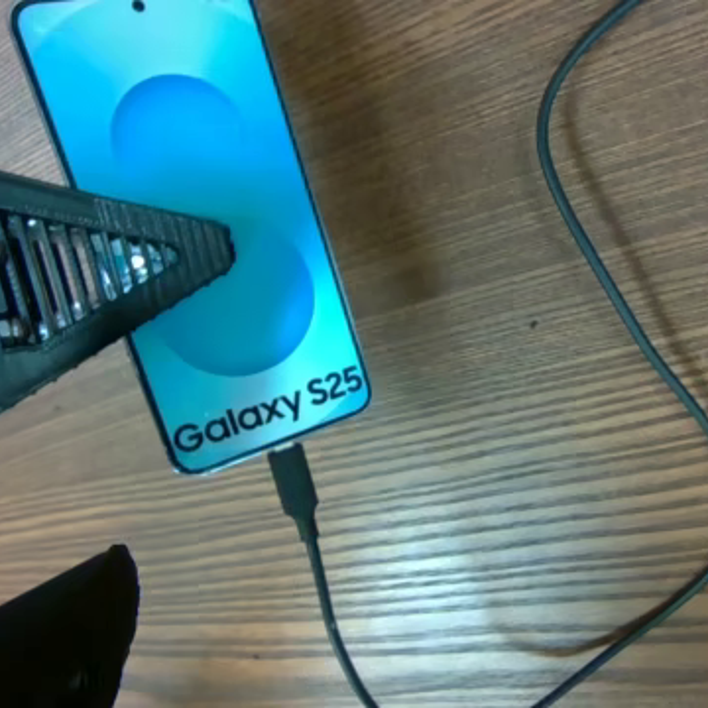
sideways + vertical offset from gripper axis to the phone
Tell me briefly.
You'd go 8.6 centimeters to the left and 6.9 centimeters up.
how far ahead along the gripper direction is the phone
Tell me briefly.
Roughly 12.9 centimeters ahead of the tips.
